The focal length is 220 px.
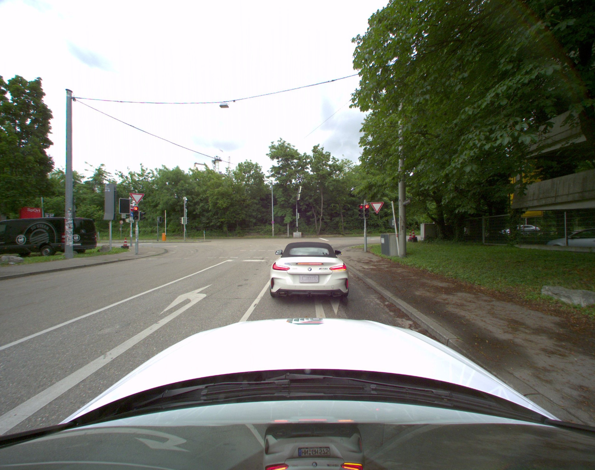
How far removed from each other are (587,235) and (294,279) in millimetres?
12950

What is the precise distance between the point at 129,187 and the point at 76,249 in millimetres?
39011

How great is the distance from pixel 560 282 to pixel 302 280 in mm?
5767

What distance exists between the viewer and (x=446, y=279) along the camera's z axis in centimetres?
636

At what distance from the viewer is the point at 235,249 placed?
18.8 metres

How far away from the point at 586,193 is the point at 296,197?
1381 inches

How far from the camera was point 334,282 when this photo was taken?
4.68m

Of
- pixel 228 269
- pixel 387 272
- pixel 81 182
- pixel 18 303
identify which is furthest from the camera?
pixel 81 182

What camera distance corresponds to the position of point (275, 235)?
40721 millimetres

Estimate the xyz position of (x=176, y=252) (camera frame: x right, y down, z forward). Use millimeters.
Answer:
(-9664, 1443, 17183)

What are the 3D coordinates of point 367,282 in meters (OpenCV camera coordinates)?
(1.95, 1.42, 6.59)

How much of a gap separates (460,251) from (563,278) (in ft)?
20.8

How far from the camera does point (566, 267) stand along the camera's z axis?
6.21 m

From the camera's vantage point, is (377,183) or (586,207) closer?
(586,207)

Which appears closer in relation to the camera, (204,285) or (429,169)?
(429,169)

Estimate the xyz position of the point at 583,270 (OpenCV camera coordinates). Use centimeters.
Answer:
(719, 92, 567)

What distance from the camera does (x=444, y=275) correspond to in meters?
6.86

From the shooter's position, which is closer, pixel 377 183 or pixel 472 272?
pixel 472 272

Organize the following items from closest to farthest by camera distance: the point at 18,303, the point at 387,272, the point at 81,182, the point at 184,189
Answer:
the point at 18,303 < the point at 387,272 < the point at 184,189 < the point at 81,182

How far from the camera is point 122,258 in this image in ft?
44.1

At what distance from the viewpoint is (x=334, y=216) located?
46.9 m

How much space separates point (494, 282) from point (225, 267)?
30.4 ft

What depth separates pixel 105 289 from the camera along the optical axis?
608 cm
